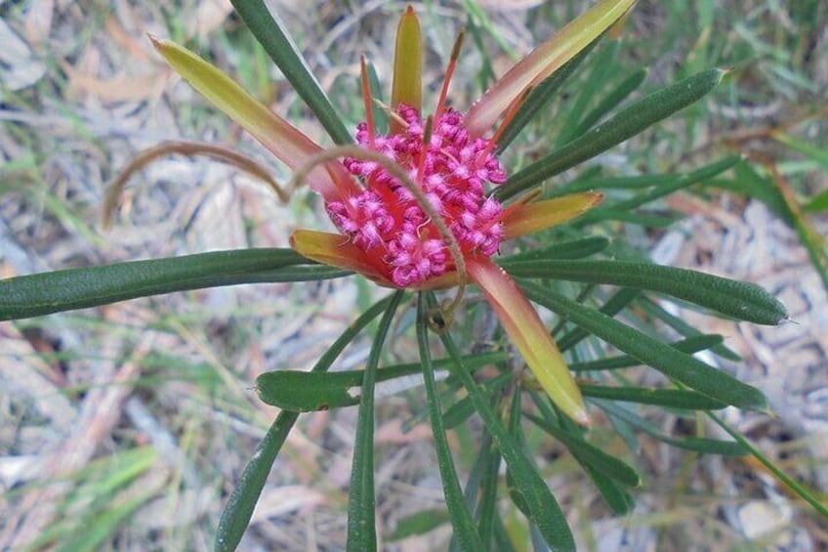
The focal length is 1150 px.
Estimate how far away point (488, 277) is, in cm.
18.9
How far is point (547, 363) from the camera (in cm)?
18.0
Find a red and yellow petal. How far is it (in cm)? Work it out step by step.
Pixel: (257, 118)
Edges: (151, 36), (352, 192)
Size in the image = √((352 − 151)² + (192 − 36)²) = 254 px
True size ≈ 4.2 cm
Distance from the camera = focal length × true size ÷ size in the image = 1150 × 4.2 ÷ 254 = 19.0 cm
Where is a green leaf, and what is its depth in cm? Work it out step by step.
Pixel: (666, 283)
Edges: (510, 264), (783, 307)
Size in the image = √((783 − 510)² + (307 − 264)²) = 276 px
True size ≈ 4.3 cm
Distance from the camera = focal length × true size ÷ size in the image = 1150 × 4.3 ÷ 276 = 17.9 cm
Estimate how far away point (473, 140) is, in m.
0.206
